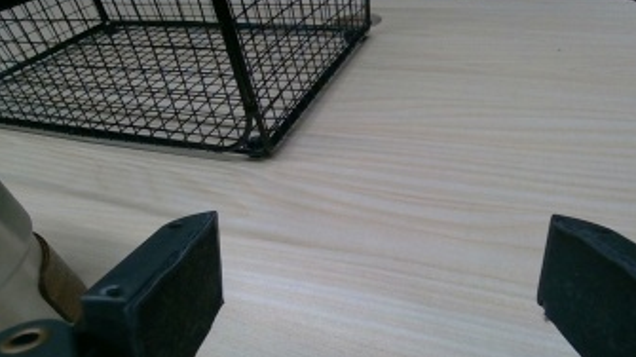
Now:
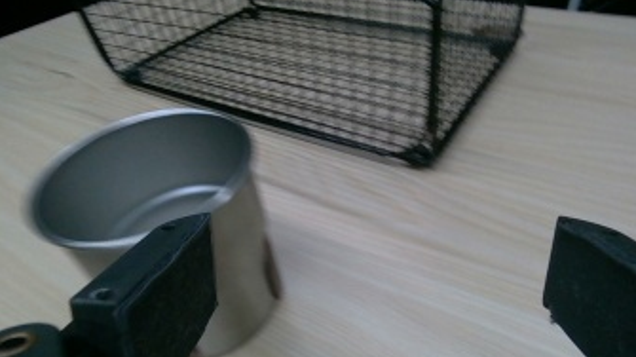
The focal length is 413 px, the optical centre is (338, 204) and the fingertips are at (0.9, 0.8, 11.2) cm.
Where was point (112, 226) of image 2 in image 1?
out of view
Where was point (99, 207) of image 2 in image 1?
out of view
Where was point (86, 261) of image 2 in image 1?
out of view
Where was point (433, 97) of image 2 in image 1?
[243, 84]
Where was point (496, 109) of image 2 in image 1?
[344, 91]
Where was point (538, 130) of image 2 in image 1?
[383, 105]
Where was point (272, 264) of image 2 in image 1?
[52, 288]
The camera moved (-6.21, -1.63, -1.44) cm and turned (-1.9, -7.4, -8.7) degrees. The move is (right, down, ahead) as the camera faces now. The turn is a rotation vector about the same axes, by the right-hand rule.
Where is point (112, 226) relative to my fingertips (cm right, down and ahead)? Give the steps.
Same point in image 1: out of view, so can't triangulate
Estimated depth ≈ 17.9 cm
Right of the camera = (x - centre x) * depth / focal length = (112 - 338) * 17.9 / 413 = -9.8 cm
Down from the camera = (y - centre y) * depth / focal length = (226 - 204) * 17.9 / 413 = 1.0 cm
From the fingertips = (right, down, depth) - fingertips = (-9.8, 1.0, 17.9) - (0.9, 0.8, 11.2) = (-10.7, 0.2, 6.7) cm
Between the fingers? no
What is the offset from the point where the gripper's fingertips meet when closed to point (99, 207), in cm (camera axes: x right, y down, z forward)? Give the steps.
Same point in image 1: out of view, so can't triangulate
Estimated depth ≈ 17.3 cm
Right of the camera = (x - centre x) * depth / focal length = (99 - 338) * 17.3 / 413 = -10.0 cm
Down from the camera = (y - centre y) * depth / focal length = (207 - 204) * 17.3 / 413 = 0.1 cm
From the fingertips = (right, down, depth) - fingertips = (-10.0, 0.1, 17.3) - (0.9, 0.8, 11.2) = (-10.9, -0.7, 6.1) cm
Between the fingers? no
